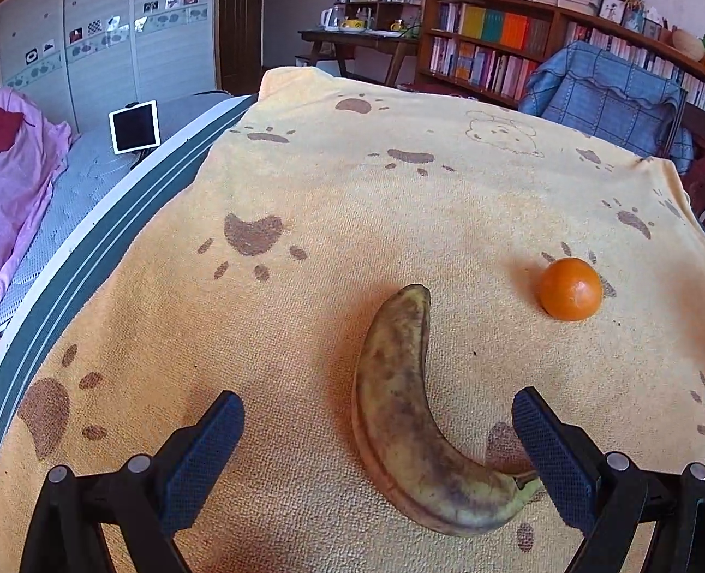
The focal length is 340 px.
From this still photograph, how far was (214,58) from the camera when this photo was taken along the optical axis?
2.52 meters

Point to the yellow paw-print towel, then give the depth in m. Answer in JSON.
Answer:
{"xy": [327, 198], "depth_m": 0.232}

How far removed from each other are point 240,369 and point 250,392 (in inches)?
0.50

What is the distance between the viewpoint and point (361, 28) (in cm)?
163.9

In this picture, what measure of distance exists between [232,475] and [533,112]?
52.39 inches

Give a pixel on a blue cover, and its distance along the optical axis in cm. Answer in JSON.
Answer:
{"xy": [605, 95], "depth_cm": 73.9}

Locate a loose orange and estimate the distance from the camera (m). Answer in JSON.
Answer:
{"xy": [571, 288], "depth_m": 0.155}

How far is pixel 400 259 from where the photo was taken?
0.20 m

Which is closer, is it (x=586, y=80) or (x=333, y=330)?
(x=333, y=330)

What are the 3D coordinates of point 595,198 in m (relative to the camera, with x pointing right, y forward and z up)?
(0.248, 0.272, 0.093)

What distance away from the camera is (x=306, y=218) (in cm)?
22.0

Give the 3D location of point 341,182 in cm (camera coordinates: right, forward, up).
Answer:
(-0.9, 24.5, 7.8)

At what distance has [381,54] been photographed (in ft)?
7.15

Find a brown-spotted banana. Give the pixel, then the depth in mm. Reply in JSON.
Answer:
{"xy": [408, 417], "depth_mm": 111}

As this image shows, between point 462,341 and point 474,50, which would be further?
point 474,50

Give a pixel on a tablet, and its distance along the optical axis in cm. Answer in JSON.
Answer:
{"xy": [134, 126], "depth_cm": 90.3}

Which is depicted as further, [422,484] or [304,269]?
[304,269]

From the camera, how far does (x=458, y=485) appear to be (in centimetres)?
9.5

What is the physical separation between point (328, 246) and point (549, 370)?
146 mm

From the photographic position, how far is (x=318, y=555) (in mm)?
94

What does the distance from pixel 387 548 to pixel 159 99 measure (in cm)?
361.7

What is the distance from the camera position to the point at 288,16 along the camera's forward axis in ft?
10.38
